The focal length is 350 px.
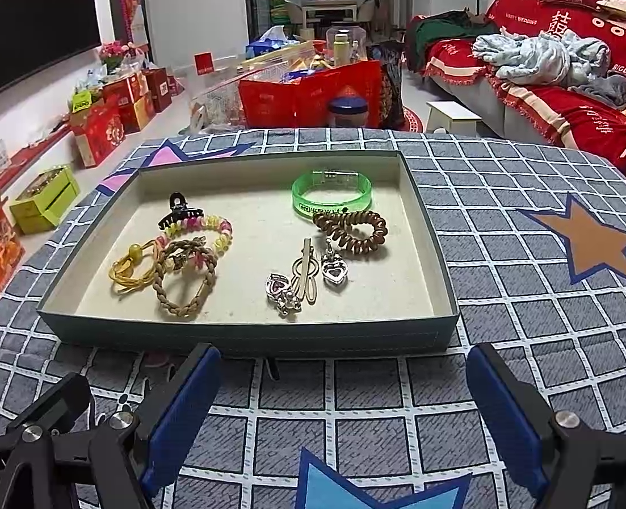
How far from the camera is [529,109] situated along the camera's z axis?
107.0cm

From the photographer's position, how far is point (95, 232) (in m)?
0.28

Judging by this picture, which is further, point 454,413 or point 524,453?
point 454,413

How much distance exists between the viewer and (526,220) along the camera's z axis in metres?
0.29

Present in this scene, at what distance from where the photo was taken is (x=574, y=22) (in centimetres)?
122.0

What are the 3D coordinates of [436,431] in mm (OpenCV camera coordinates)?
(64, 95, 161)

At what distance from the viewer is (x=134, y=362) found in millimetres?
206

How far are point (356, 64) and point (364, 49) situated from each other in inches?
17.25

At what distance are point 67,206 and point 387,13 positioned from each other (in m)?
5.52

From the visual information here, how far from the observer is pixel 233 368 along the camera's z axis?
0.20 m

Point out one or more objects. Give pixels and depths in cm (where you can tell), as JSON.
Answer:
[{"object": "shallow grey-green tray", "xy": [250, 337], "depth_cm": 19.0}, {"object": "yellow cord bracelet", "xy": [133, 268]}, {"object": "braided bracelet", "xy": [181, 285]}, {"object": "brown coil hair tie", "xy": [350, 234]}, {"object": "cloth", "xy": [550, 322], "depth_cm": 20.2}, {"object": "green bangle", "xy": [332, 197]}]

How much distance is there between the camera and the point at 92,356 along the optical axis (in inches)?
8.21

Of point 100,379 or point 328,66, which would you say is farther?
point 328,66

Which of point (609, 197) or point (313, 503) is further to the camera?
point (609, 197)

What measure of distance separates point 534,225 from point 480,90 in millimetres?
1546

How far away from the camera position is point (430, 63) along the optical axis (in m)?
2.09

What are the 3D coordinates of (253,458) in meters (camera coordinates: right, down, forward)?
(-0.033, 0.106, 0.159)

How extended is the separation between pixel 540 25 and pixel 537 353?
7.995 ft
